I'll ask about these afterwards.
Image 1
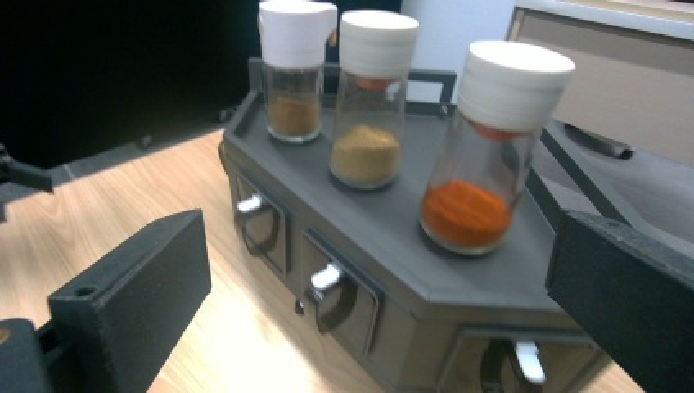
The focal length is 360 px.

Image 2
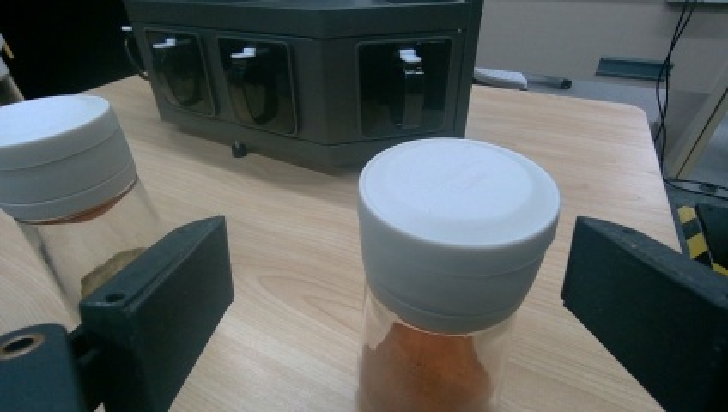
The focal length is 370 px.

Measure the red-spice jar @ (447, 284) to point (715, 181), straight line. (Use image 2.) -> Straight line: 189.5 centimetres.
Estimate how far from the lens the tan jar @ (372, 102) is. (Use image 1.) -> It's roughly 28.0 centimetres from the lens.
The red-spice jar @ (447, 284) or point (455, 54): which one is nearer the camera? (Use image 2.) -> The red-spice jar @ (447, 284) is nearer the lens.
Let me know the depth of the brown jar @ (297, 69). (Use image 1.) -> The camera is 33.6 centimetres from the brown jar @ (297, 69).
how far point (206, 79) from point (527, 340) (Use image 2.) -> 39.5 centimetres or so.
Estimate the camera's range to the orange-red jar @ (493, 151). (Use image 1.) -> Depth: 21.8 centimetres.
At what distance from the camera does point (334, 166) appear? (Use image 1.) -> About 32.4 centimetres from the camera.
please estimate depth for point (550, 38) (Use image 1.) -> About 133.3 centimetres from the camera.
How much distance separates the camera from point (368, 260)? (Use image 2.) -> Depth: 12.0 centimetres.
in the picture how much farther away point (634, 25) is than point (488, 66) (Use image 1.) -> by 93.4 centimetres
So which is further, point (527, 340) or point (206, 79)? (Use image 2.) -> Point (206, 79) is the more distant one.
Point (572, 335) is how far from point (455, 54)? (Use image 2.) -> Looks like 25.2 centimetres.
